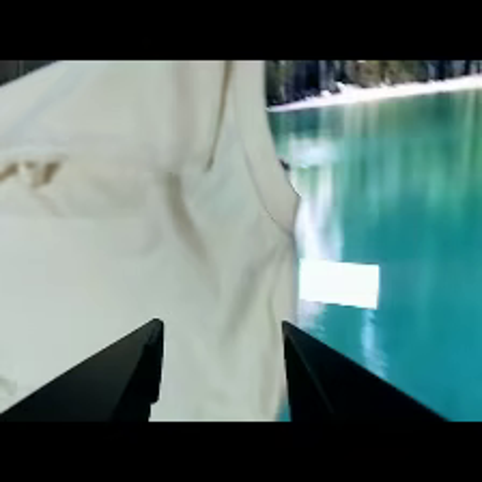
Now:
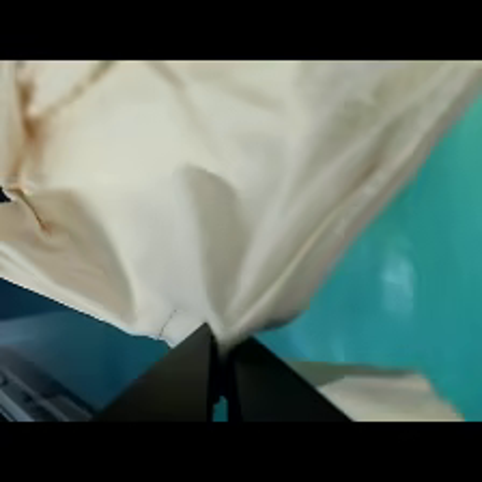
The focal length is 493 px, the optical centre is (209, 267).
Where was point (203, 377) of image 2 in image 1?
on the gripper
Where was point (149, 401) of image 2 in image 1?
on the gripper
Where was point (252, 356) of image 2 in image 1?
on the gripper
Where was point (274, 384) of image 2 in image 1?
on the gripper
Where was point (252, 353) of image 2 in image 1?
on the gripper
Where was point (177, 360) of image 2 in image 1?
on the gripper
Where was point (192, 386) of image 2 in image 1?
on the gripper
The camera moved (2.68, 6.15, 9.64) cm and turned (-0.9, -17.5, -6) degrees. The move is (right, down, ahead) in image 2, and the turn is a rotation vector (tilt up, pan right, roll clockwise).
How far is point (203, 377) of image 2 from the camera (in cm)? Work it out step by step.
Match in image 1: it moves with the camera, so can't triangulate
Depth ~ 12.0 cm
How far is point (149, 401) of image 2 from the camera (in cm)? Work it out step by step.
Match in image 1: it moves with the camera, so can't triangulate
Depth ~ 10.6 cm
